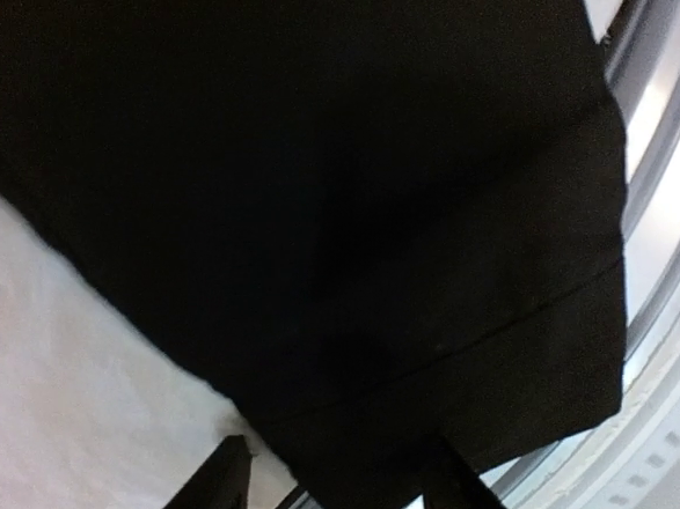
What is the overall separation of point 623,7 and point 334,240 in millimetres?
95

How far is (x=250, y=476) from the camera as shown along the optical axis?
0.319 feet

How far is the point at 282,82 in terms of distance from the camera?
0.071 m

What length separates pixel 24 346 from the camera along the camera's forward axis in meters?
0.086

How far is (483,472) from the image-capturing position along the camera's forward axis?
0.320 ft

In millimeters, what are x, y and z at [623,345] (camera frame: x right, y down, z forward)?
(79, 25, 88)

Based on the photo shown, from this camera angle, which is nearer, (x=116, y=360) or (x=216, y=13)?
(x=216, y=13)

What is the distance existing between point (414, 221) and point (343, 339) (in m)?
0.030

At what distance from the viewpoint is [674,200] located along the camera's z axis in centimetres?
8.0

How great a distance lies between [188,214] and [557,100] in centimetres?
8.3

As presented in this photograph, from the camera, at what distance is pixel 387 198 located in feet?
0.254

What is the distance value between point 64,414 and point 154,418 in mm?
33

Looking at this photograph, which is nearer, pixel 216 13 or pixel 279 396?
pixel 216 13

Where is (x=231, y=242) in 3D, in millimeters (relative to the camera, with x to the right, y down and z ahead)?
(-22, -2, 79)

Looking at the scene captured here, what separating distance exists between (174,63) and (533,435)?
0.129m

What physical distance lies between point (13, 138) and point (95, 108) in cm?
2.7

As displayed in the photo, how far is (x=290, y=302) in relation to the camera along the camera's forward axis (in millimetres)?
83

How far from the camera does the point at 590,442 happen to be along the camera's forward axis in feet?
0.323

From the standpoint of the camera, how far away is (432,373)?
0.288 feet

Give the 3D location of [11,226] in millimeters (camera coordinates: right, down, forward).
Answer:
(-85, -7, 77)
